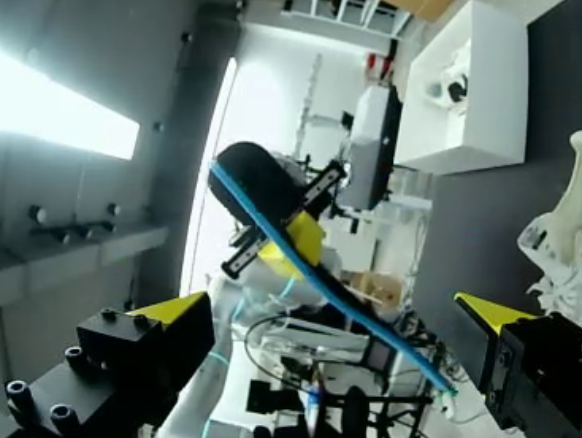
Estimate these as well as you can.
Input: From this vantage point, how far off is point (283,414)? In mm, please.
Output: ~4632 mm
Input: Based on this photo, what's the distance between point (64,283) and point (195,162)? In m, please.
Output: ~2.711 m
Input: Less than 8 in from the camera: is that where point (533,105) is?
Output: Nope
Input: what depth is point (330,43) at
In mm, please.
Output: ~4756 mm
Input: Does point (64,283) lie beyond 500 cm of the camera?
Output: Nope
